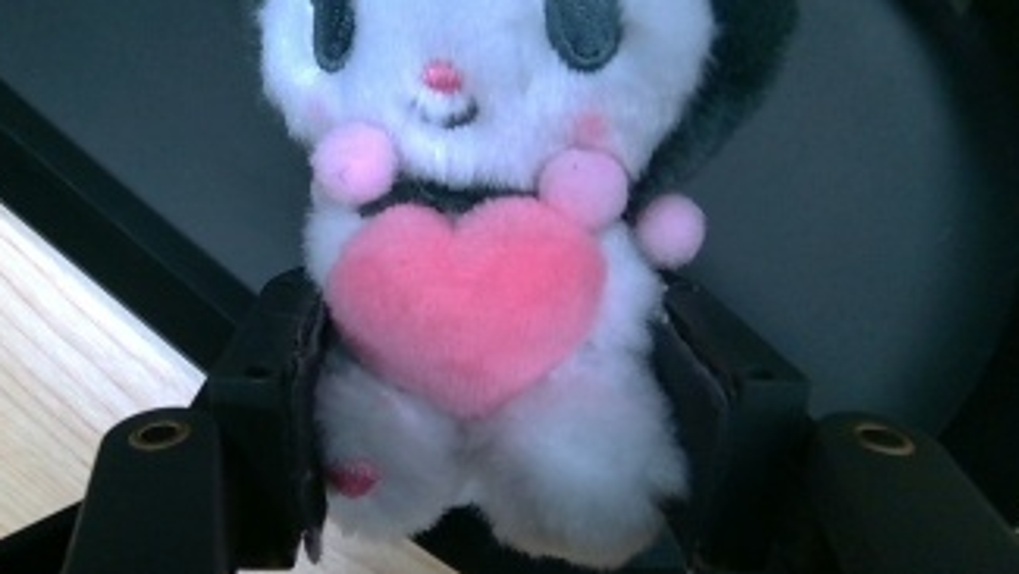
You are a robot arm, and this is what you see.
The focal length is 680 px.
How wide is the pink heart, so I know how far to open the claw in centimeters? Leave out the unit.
2.4
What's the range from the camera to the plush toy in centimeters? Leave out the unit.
6.4
